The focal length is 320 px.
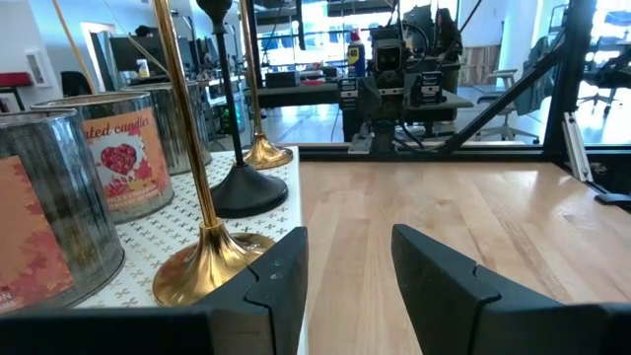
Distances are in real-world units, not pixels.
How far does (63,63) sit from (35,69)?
24.1 centimetres

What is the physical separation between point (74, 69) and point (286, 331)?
14.373ft

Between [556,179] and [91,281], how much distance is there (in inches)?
28.56

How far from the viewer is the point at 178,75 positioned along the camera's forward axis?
5.42 inches

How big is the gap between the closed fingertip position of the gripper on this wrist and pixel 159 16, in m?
0.12

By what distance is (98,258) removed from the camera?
0.544ft

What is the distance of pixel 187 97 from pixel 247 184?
0.359 feet

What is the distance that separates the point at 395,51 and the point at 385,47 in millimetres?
19

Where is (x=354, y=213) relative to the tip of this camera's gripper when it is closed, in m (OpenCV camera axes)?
(0.050, 0.036, 0.419)

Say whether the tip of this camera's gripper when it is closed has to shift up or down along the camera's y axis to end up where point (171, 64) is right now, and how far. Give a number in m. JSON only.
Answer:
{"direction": "up", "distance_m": 0.068}

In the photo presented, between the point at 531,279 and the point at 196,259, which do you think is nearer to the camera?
the point at 196,259

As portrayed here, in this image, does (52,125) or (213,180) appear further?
(213,180)

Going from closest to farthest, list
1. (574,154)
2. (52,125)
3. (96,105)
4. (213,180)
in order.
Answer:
(52,125), (96,105), (213,180), (574,154)

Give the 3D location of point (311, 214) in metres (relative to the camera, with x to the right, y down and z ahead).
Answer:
(-0.012, 0.057, 0.535)

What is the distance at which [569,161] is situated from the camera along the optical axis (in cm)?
67.3

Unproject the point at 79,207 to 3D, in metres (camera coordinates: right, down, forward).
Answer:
(-0.118, 0.013, 0.156)

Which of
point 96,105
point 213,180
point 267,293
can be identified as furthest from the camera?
point 213,180

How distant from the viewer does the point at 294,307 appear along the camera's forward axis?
0.08 m

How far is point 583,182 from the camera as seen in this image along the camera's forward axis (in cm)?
58.4

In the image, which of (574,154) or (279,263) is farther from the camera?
(574,154)

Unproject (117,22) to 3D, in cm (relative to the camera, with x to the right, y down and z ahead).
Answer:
(-225.9, -178.2, 355.8)

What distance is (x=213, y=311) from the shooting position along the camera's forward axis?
0.04 m

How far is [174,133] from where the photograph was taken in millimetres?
325

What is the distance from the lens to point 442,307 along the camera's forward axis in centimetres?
7.2

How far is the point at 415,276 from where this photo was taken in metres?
0.09

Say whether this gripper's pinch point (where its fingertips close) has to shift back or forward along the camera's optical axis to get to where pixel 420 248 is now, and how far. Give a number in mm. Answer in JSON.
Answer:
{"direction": "back", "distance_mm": 25}

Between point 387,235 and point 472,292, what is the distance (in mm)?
408
